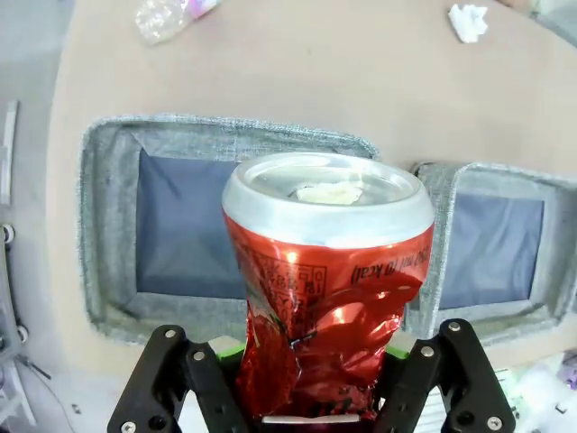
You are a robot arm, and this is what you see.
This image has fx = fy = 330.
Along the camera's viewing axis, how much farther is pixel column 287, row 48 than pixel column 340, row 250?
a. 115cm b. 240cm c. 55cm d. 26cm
d.
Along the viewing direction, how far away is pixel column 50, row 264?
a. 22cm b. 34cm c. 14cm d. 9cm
b.
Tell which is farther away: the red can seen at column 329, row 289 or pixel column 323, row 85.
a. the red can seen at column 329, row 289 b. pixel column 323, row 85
b.
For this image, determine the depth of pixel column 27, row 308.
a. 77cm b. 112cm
b.
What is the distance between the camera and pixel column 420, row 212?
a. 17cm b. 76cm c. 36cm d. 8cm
d.
